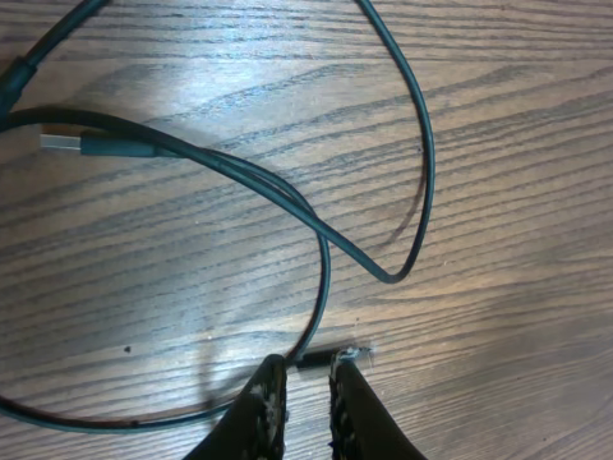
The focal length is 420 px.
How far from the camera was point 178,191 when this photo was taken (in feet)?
0.579

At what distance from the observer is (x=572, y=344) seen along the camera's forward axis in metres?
0.305

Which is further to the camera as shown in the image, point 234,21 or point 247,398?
point 234,21

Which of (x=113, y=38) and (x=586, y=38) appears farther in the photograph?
(x=586, y=38)

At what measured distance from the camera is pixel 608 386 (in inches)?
13.36

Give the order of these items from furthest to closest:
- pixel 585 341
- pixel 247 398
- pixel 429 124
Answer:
pixel 585 341 > pixel 429 124 > pixel 247 398

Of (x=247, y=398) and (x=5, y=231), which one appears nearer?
(x=247, y=398)

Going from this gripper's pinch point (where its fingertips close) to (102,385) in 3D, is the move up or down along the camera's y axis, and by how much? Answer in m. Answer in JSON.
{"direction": "down", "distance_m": 0.038}

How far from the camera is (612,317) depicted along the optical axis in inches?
12.27

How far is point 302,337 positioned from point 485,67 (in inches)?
6.64

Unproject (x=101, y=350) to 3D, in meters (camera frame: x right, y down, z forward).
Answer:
(-0.092, 0.054, 0.186)

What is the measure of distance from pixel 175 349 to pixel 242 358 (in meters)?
0.034

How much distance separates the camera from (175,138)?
169 millimetres

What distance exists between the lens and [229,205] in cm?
18.5

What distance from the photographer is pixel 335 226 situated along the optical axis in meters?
0.207

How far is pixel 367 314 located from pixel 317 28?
146 mm

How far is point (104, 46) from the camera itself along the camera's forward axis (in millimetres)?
152

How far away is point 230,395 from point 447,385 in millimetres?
144

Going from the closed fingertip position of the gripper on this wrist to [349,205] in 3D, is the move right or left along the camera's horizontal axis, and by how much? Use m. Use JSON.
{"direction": "right", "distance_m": 0.020}

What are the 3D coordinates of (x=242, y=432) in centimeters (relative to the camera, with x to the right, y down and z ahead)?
(-0.9, 3.0, 6.1)

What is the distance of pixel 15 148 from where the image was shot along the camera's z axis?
153 mm

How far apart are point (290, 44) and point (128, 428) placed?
0.635 ft

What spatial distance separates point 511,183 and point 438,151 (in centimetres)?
5.6

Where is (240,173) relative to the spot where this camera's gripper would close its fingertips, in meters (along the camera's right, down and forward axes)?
(-0.029, -0.058, 0.084)

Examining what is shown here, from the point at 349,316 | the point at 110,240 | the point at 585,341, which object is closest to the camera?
the point at 110,240

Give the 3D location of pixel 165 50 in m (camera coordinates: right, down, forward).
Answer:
(-0.054, -0.069, 0.159)

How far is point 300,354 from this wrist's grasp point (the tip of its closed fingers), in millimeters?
130
